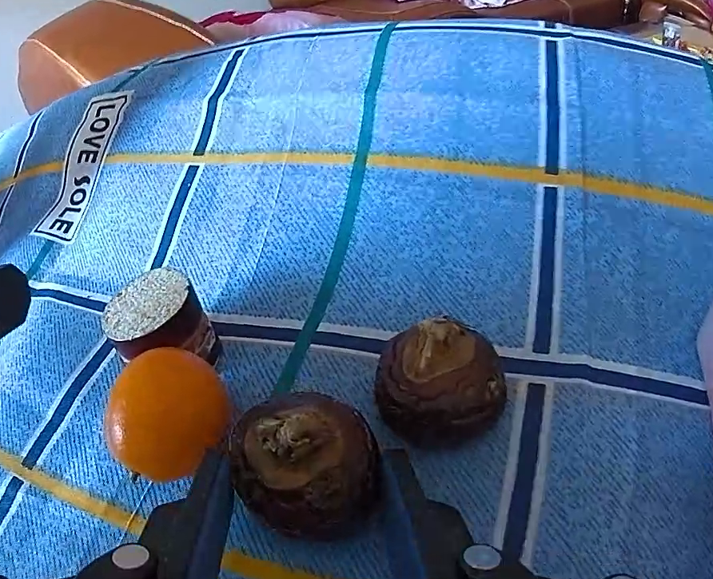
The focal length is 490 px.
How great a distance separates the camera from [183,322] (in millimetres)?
146

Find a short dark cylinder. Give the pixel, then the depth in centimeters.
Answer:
[162,325], 14.1 centimeters

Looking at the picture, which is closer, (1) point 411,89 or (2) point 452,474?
(2) point 452,474

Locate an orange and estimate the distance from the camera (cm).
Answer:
(165,414), 11.9 cm

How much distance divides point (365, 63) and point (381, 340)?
131 millimetres

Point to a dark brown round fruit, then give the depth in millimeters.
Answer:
[305,464], 106 millimeters

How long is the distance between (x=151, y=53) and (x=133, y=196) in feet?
2.596

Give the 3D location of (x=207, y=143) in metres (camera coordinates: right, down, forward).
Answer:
(-0.069, -0.071, 0.220)

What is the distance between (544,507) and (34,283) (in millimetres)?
236

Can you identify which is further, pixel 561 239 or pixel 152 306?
pixel 561 239

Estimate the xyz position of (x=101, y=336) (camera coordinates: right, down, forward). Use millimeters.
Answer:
(-103, 18, 179)

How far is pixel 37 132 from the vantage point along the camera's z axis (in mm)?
265

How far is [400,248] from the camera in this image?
0.182 meters

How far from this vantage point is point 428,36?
0.207m

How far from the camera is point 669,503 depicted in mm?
106

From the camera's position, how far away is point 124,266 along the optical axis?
20.5 centimetres

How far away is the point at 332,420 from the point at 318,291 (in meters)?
0.072

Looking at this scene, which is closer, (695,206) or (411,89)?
(695,206)

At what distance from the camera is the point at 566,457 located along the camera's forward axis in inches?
4.79

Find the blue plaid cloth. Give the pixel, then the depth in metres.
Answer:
(455,232), 0.181 metres

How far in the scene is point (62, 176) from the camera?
0.794ft
